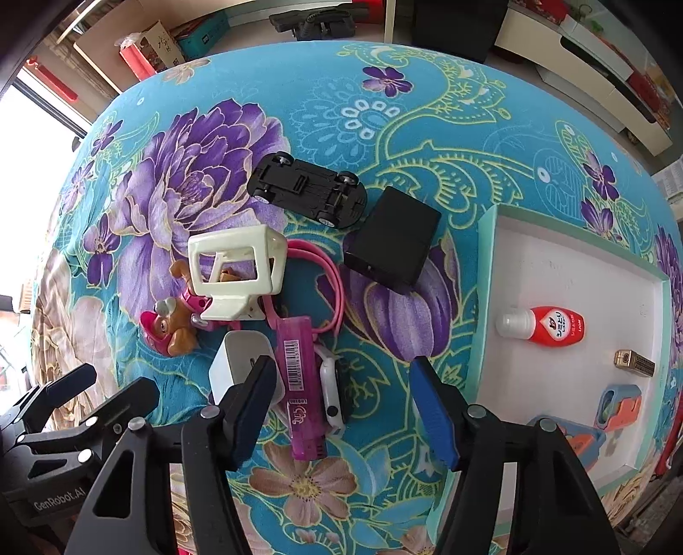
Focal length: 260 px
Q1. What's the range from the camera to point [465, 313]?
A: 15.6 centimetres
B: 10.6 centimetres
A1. A: 15.6 centimetres

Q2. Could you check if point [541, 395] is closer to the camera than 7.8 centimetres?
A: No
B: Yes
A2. A: No

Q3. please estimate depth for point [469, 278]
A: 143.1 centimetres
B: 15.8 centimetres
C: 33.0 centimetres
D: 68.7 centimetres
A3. B: 15.8 centimetres

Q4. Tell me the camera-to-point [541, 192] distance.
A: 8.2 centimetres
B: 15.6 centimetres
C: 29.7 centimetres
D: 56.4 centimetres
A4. B: 15.6 centimetres

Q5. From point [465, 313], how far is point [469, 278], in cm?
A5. 2.3 centimetres.

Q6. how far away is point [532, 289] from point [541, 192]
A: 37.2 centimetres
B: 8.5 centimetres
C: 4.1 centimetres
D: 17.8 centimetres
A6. B: 8.5 centimetres

